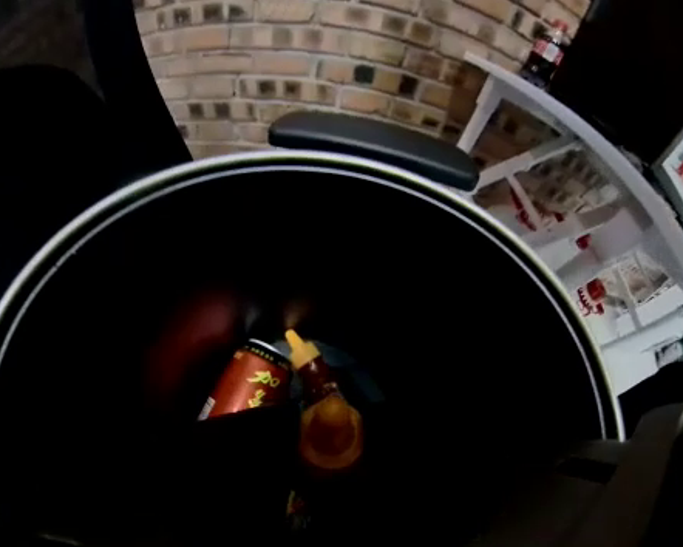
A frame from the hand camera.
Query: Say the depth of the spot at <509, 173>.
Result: 0.362 m
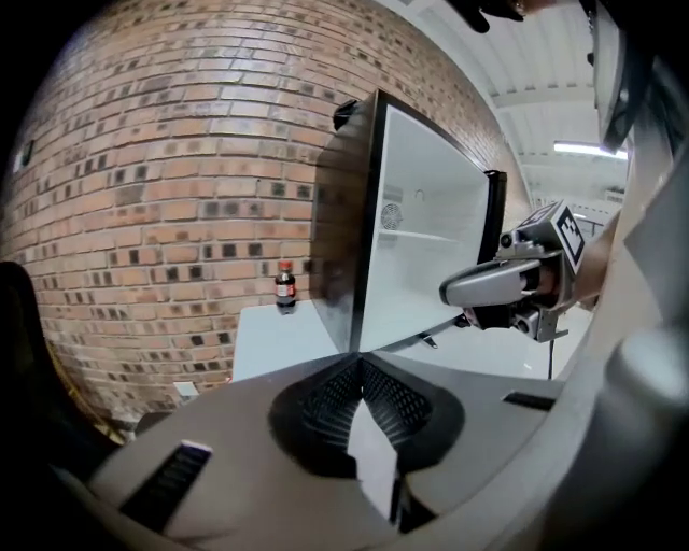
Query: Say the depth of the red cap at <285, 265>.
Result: 0.432 m
